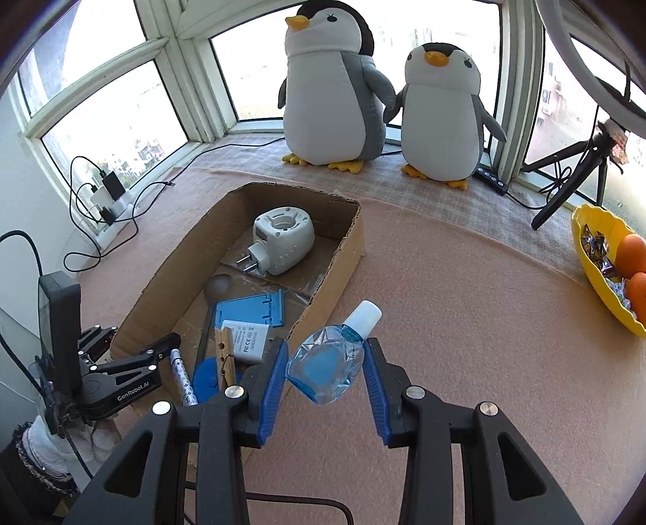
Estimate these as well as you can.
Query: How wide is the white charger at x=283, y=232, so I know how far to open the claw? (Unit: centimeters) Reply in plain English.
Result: Edge to edge, the white charger at x=283, y=232 spans 5.6 cm.
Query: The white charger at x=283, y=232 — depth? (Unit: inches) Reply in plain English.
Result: The z-distance from the camera to the white charger at x=283, y=232 is 8.7 in.
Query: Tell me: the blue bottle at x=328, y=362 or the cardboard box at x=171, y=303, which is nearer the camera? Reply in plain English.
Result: Depth-wise, of the blue bottle at x=328, y=362 and the cardboard box at x=171, y=303, the nearer is the blue bottle.
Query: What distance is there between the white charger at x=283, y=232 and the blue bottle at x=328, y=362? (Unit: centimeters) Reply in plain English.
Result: From the white charger at x=283, y=232 to the blue bottle at x=328, y=362 it is 14.3 cm.
